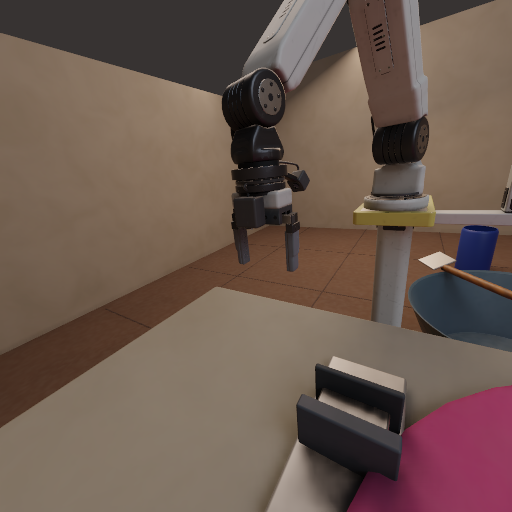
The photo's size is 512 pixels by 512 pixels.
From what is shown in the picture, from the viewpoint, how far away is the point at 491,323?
152.4 centimetres

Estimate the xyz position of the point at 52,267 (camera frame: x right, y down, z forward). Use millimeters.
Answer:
(-1735, 98, 2056)

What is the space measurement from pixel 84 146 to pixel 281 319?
2.512m

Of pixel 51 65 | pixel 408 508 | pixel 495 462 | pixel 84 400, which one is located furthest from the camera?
pixel 51 65

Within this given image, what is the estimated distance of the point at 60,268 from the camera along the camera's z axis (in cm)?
210.4

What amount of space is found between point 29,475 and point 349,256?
309.2 cm

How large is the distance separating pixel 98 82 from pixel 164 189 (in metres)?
1.102

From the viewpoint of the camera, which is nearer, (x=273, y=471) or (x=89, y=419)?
(x=273, y=471)

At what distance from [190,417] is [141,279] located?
8.767ft

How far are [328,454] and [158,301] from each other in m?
2.373

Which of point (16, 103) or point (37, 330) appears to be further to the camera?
point (37, 330)

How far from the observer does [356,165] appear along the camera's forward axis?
12.634 ft

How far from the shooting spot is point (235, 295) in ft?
2.419

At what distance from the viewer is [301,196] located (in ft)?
14.789

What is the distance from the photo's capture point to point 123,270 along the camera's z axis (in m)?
2.575

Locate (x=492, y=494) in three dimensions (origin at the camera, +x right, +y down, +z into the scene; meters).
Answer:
(0.226, 0.228, 0.231)

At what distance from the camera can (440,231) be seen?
3.555 meters

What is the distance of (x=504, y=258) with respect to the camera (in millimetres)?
2544

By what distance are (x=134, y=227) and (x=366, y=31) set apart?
105.70 inches

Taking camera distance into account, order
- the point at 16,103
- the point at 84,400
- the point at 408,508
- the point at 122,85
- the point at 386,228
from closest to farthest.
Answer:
the point at 408,508
the point at 84,400
the point at 386,228
the point at 16,103
the point at 122,85

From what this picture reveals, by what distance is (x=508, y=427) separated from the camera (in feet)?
0.930

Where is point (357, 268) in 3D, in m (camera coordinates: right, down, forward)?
(1.124, 0.138, 2.669)

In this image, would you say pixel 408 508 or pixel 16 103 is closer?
pixel 408 508
